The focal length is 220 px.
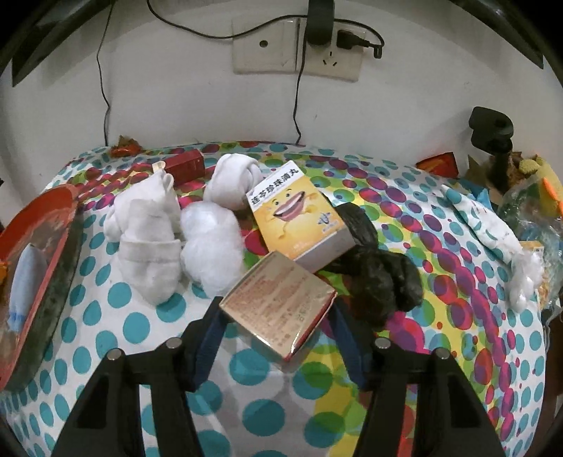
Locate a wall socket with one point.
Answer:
(317, 57)

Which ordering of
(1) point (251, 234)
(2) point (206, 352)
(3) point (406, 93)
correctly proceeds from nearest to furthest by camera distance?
(2) point (206, 352), (1) point (251, 234), (3) point (406, 93)

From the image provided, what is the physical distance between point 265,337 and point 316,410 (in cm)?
6.6

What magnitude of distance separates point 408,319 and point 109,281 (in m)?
0.252

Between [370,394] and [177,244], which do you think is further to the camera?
[177,244]

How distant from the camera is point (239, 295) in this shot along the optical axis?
0.333ft

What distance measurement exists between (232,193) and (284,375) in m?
0.144

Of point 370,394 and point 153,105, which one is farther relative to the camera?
point 153,105

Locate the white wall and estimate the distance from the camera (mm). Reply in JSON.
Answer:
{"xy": [175, 98], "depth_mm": 260}

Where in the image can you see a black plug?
(320, 22)

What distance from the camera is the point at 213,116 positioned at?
28.6 centimetres

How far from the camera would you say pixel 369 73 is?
0.208m

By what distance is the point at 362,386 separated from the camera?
2.47 inches

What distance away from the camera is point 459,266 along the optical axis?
0.550ft

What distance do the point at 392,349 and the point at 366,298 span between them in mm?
50

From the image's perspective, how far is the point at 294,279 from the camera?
4.27 inches

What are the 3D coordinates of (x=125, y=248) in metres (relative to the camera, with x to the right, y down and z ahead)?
(-0.103, 0.004, 0.120)

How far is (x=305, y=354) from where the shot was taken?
12.4 cm

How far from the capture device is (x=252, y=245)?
182 mm

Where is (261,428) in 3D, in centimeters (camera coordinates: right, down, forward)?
(-0.9, 10.8, 9.1)
